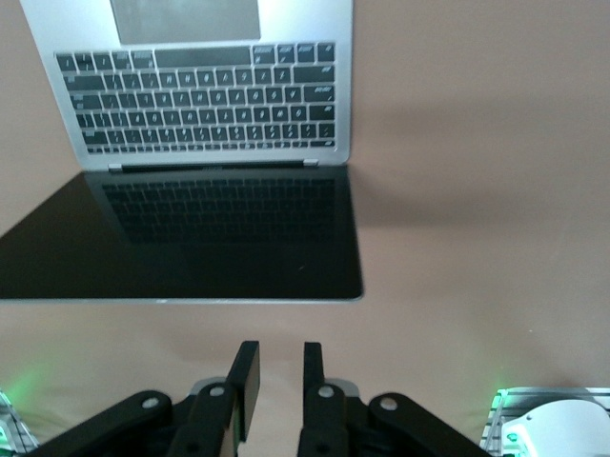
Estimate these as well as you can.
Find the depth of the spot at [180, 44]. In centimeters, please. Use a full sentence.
Along the camera's viewing axis, the spot at [180, 44] is 34.7 centimeters out.

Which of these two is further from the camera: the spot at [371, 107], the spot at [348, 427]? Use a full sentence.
Seen from the camera, of the spot at [371, 107] and the spot at [348, 427] the further one is the spot at [371, 107].

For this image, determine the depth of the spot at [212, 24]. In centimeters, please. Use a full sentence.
Along the camera's viewing axis, the spot at [212, 24] is 33.9 centimeters out.

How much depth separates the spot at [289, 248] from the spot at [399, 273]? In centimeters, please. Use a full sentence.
Relative to the camera, the spot at [399, 273] is deeper than the spot at [289, 248] by 20.2 centimeters.

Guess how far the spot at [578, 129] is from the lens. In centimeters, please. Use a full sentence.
The estimated depth of the spot at [578, 129] from the camera is 38.4 centimeters.

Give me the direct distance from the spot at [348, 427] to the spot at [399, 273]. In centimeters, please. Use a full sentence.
The segment joining the spot at [348, 427] and the spot at [399, 273] has a length of 39.0 centimeters.

